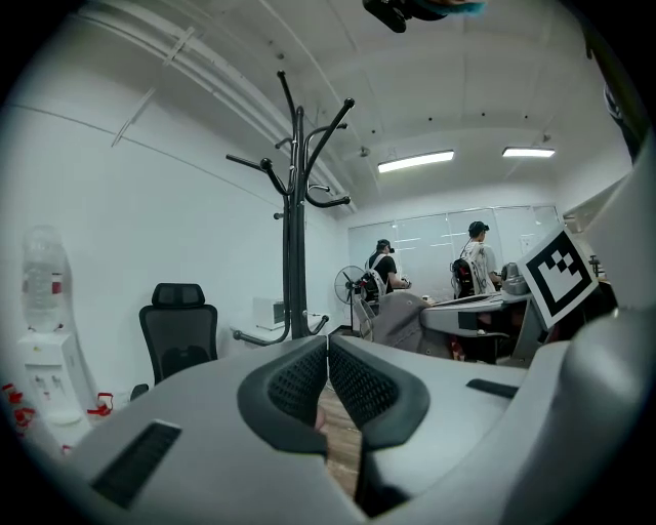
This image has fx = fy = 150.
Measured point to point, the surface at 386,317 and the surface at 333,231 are 383 cm apart.
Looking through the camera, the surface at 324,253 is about 337 cm away.
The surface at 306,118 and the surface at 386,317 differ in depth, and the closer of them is the surface at 386,317.
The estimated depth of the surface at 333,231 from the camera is 395 cm.
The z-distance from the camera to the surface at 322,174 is 246 cm.
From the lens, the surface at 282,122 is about 136 cm away.
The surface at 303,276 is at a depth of 34 cm.
